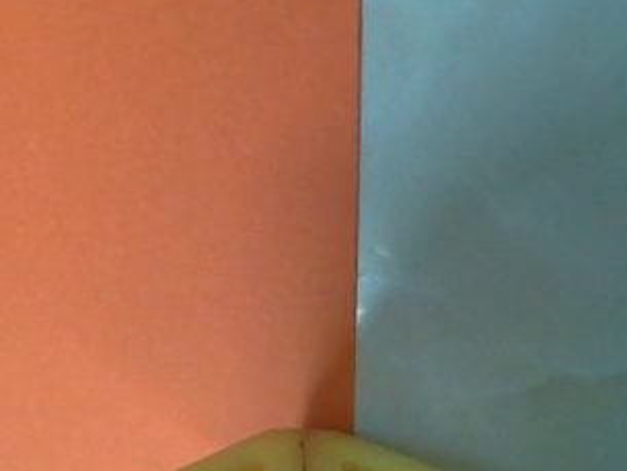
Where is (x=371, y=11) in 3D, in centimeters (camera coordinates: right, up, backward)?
(0.5, 2.1, -7.4)

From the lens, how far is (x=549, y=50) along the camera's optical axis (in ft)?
0.22

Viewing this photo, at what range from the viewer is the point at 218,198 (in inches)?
3.49

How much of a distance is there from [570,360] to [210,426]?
45mm

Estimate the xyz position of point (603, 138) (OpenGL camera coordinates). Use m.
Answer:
(0.024, 0.008, -0.067)

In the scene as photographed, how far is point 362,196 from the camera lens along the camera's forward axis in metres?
0.08

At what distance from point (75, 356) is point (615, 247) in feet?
0.22

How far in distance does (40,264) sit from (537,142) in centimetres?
6.5

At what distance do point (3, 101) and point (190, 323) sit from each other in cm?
3.6

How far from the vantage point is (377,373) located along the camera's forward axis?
87 mm

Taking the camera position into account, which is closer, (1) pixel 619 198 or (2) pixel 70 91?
(1) pixel 619 198

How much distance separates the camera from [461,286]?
78 millimetres

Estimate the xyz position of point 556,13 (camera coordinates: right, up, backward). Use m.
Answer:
(0.020, 0.018, -0.065)

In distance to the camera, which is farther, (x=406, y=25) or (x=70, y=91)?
(x=70, y=91)

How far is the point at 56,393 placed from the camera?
0.353ft

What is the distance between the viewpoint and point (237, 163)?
0.282 feet

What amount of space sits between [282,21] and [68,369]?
0.06 meters

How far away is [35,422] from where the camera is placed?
0.363 ft

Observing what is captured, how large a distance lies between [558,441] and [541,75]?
3.5 centimetres

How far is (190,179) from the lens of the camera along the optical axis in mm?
90
